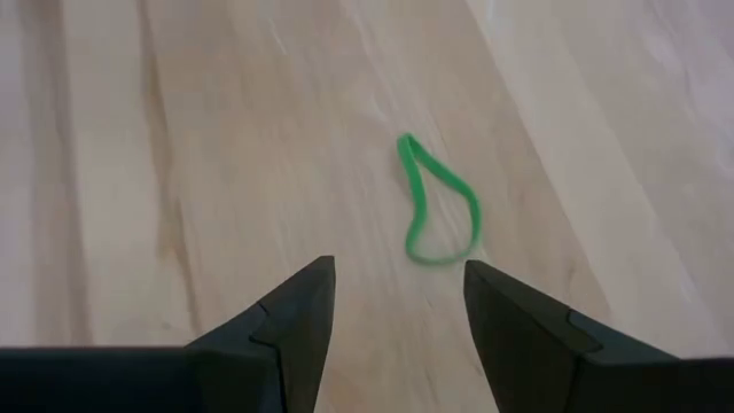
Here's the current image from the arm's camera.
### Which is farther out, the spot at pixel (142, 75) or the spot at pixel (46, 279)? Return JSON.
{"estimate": "spot at pixel (142, 75)"}

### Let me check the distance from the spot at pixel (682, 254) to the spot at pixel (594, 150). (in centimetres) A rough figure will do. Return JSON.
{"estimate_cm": 7}

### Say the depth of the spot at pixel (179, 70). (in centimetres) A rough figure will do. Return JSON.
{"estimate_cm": 21}

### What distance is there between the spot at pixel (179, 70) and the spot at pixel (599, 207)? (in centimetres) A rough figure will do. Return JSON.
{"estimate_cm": 24}

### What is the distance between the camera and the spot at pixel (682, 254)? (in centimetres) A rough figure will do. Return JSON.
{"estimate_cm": 19}

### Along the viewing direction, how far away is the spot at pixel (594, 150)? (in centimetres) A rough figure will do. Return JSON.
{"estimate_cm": 20}

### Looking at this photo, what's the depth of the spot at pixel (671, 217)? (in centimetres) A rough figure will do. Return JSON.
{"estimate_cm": 19}

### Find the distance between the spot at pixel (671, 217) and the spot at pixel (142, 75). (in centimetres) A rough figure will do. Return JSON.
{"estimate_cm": 30}

